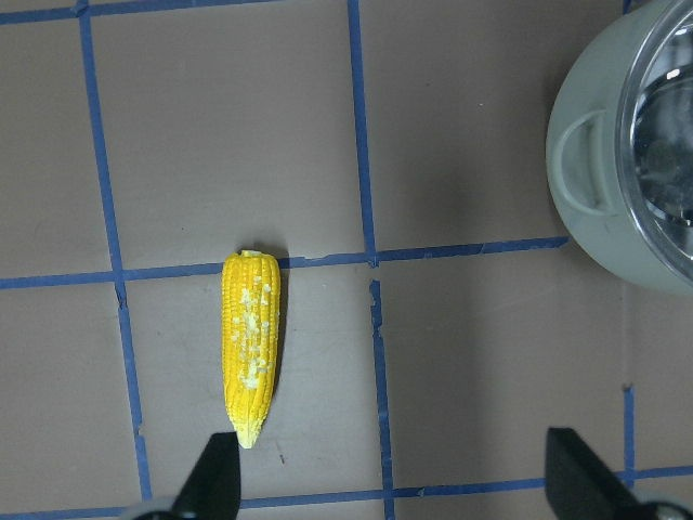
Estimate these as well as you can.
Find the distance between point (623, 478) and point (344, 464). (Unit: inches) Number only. 10.9
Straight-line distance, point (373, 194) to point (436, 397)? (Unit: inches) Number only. 8.0
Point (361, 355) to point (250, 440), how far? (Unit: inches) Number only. 5.0
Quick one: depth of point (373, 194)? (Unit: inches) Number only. 18.2
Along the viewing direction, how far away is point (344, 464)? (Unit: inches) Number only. 19.5
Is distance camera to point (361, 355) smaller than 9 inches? No.
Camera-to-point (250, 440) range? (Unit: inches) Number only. 18.1
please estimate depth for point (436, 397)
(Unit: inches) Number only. 19.2
